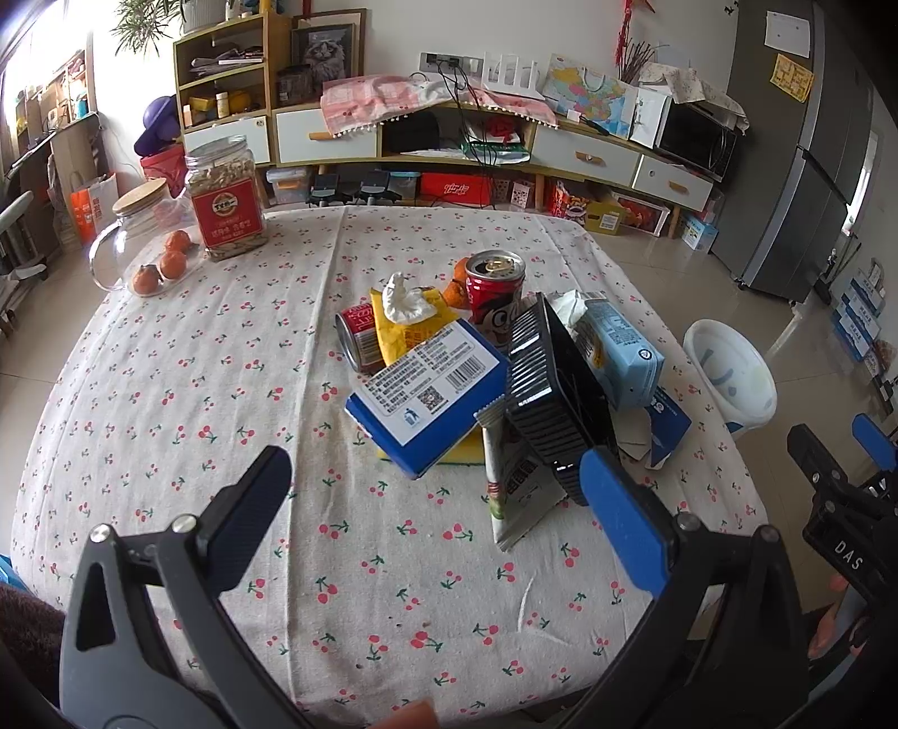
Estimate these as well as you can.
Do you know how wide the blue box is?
5.6 centimeters

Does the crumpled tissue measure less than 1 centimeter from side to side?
no

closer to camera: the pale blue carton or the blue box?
the blue box

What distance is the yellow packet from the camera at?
23.5 centimeters

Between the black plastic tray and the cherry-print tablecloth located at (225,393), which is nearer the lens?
the black plastic tray

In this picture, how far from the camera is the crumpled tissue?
23.6 centimeters

